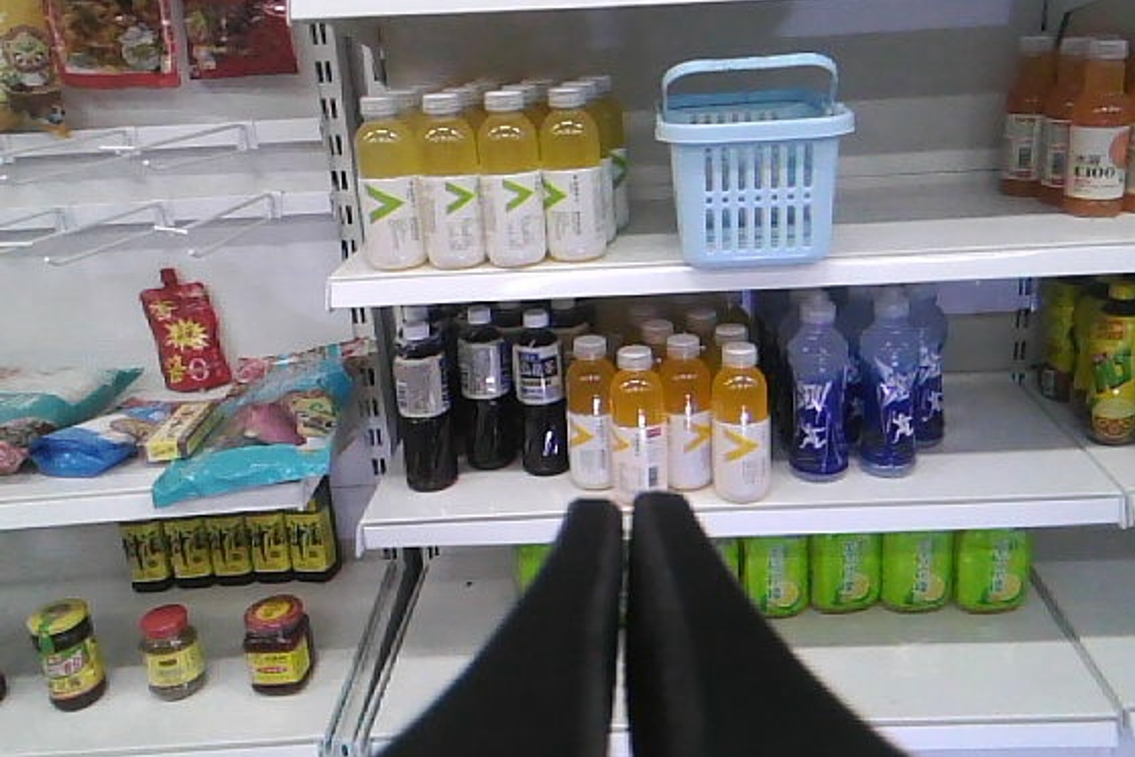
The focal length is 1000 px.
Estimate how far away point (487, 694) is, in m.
0.076
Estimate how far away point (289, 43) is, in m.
1.277
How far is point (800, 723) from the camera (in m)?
0.073
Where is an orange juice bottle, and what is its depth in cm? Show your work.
Pixel: (1101, 114)
Endpoints: (1091, 215), (1109, 39)
Size in the image = sqrt((1109 - 1091)^2 + (215 - 39)^2) = 177 px
True size ≈ 19.6 cm
Distance from the camera = focal length * true size / size in the image = 1000 * 19.6 / 177 = 110.7 cm
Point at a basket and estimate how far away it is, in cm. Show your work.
Pixel: (753, 151)
Endpoints: (673, 163), (837, 157)
Size in the image = sqrt((837 - 673)^2 + (163 - 157)^2) = 164 px
True size ≈ 16.4 cm
Distance from the camera = focal length * true size / size in the image = 1000 * 16.4 / 164 = 100.0 cm
